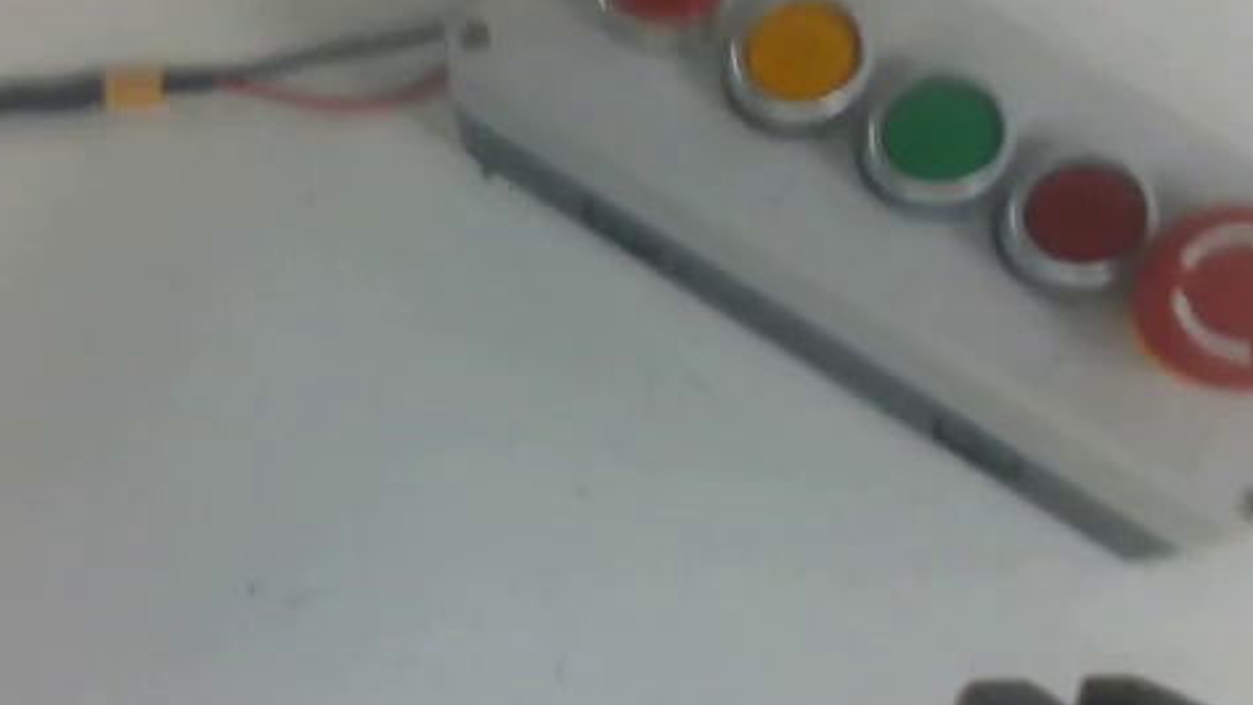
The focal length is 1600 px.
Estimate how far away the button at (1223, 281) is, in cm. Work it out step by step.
Physical size ~ 3.6 cm
Endpoints: (1223, 208), (1223, 388)
Size in pixels = 388 - 208 = 180 px
Depth = focal length * physical size / size in pixels = 1600 * 3.6 / 180 = 32.0 cm
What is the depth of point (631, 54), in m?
0.35
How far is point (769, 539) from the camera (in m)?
0.40
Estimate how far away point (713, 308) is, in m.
0.41
